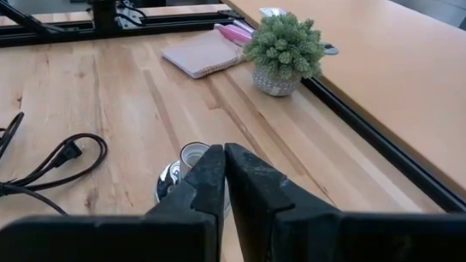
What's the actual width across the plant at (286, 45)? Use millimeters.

137 mm

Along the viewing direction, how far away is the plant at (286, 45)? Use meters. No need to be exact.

0.48 m

